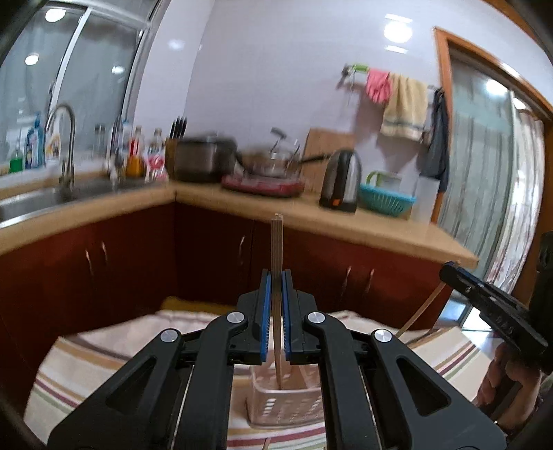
* **pixel (272, 90) compared to pixel (340, 237), nearer:** pixel (340, 237)
* **measured depth of pixel (339, 113):** 102.0cm
* **pixel (183, 124) camera distance:** 100.6cm
* **pixel (282, 68)/pixel (185, 261) farther from lens:** pixel (282, 68)
* **pixel (386, 207) range from camera:** 81.7cm
